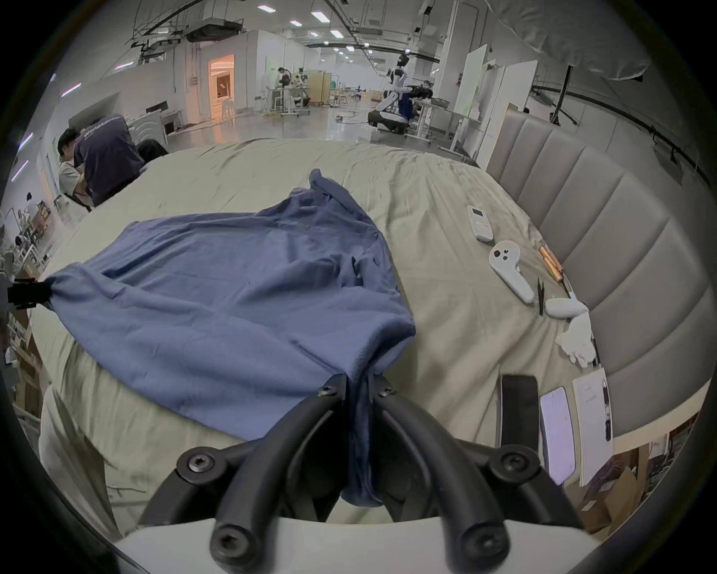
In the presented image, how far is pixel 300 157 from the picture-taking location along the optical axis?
1.957ft

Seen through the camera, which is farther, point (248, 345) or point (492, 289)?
point (492, 289)

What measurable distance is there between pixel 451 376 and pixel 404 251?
0.701 feet

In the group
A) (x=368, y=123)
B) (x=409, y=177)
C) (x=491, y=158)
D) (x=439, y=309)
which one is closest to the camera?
(x=439, y=309)

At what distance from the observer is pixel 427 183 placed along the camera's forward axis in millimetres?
556

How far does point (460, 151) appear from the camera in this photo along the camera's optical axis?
9.713 feet

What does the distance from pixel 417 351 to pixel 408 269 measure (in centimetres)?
13.5

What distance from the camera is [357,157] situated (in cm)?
63.4

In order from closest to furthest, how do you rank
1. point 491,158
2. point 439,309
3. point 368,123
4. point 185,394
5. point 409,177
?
1. point 185,394
2. point 439,309
3. point 409,177
4. point 491,158
5. point 368,123

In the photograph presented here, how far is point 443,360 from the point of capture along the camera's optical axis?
24.3 centimetres

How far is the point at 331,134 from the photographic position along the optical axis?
2.707 meters

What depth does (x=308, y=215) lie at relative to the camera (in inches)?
13.96

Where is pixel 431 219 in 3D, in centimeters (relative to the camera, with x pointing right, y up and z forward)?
(15.9, 14.8, 43.0)

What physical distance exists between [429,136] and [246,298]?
14.898ft

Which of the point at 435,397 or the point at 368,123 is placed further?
the point at 368,123

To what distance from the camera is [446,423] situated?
0.193 metres

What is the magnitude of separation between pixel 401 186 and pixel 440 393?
496mm

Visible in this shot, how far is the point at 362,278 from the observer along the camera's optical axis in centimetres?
27.4

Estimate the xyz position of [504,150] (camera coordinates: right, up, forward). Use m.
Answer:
(0.596, 0.559, 0.614)

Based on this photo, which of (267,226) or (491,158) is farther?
(491,158)

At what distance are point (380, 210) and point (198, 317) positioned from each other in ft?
1.248

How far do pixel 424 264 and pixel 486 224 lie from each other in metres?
0.245

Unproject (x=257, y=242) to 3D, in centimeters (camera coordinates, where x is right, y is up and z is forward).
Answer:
(-16.1, 7.1, 30.6)
